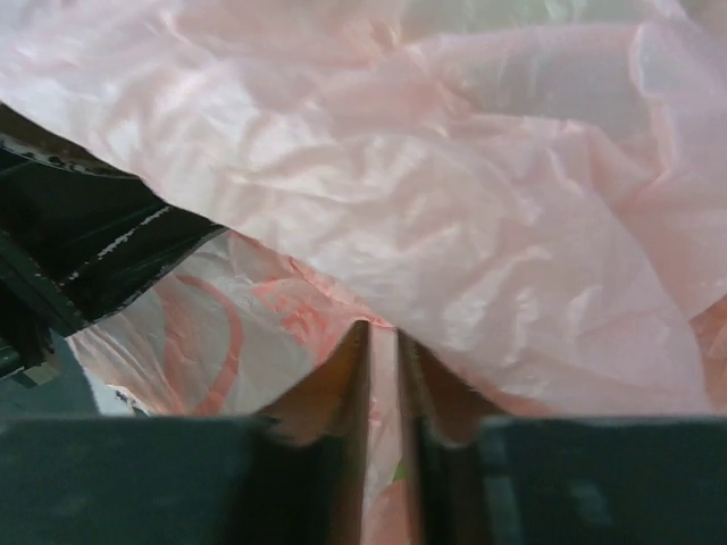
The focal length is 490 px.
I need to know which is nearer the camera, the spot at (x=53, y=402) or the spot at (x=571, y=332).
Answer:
spot at (x=571, y=332)
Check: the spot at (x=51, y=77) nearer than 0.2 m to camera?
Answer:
Yes
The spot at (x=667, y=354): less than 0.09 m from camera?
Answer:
No
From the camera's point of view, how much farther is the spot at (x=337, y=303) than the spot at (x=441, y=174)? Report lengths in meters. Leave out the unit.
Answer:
0.092
